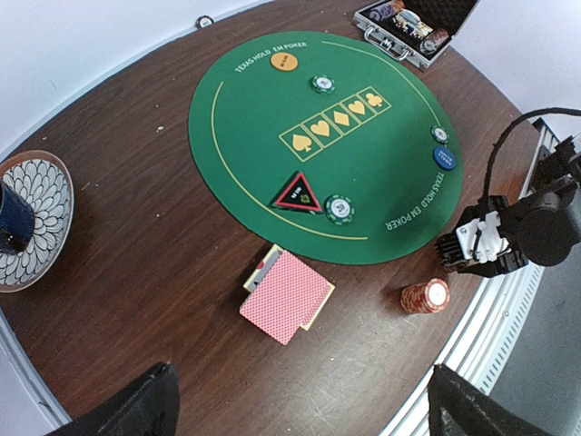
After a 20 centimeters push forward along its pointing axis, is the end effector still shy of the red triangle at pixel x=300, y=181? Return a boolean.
true
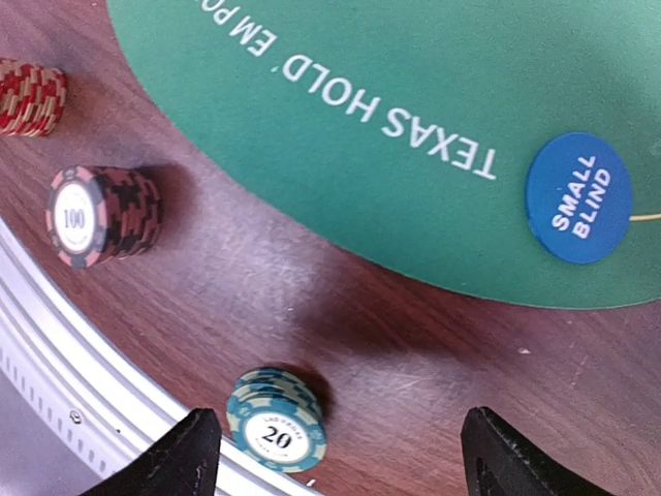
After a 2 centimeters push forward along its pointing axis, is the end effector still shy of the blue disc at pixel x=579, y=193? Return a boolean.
true
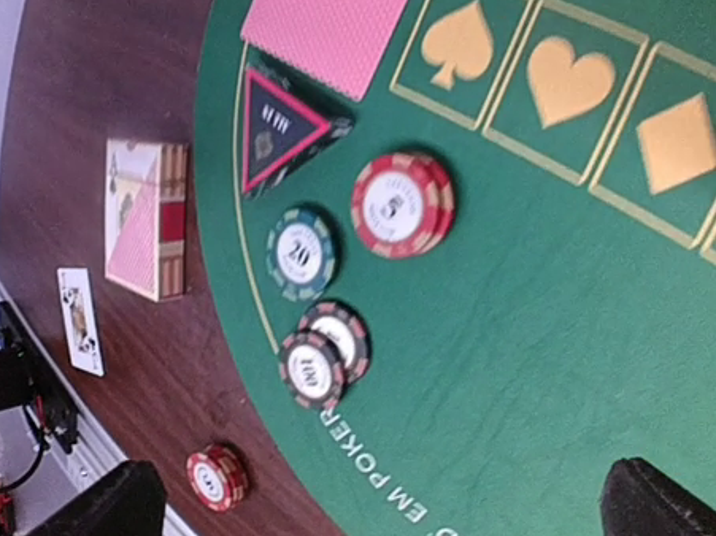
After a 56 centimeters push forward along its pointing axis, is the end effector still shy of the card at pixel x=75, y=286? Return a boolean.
false
